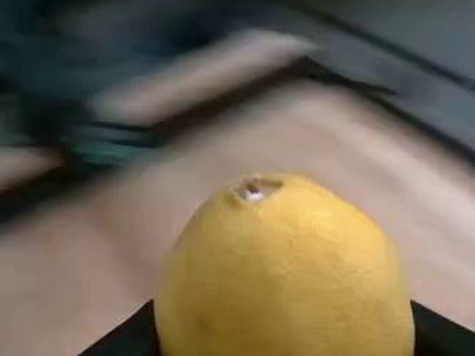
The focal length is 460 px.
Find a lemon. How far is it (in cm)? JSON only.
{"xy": [286, 318], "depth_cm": 7.5}
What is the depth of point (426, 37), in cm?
236.8
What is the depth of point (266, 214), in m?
0.079
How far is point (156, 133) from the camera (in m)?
0.600
